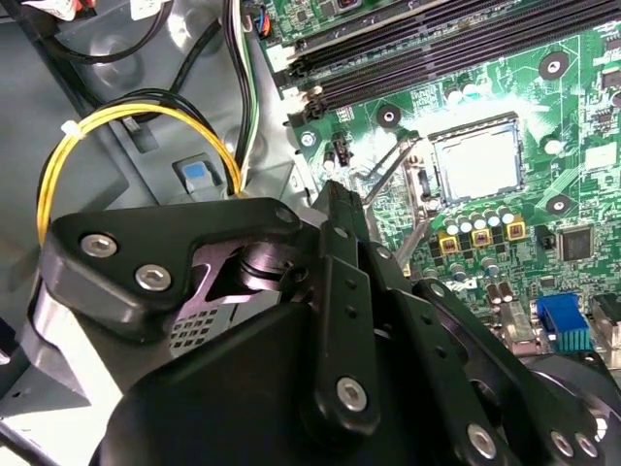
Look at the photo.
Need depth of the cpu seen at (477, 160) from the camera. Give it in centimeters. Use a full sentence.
The range from the camera to the cpu seen at (477, 160) is 19.5 centimetres.

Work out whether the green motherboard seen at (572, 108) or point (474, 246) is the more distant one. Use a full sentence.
Between the green motherboard seen at (572, 108) and point (474, 246), the greater distance from the camera belongs to point (474, 246).

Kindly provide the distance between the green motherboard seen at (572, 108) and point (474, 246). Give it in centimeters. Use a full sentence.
As the crow flies, the green motherboard seen at (572, 108) to point (474, 246) is 8.4 centimetres.

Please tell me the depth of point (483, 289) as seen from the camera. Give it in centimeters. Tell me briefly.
The range from the camera to point (483, 289) is 24.7 centimetres.

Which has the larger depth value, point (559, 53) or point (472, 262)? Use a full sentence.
Of point (559, 53) and point (472, 262), the more remote from the camera is point (472, 262).

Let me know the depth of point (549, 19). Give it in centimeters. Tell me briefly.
Point (549, 19) appears at a camera distance of 15.8 centimetres.

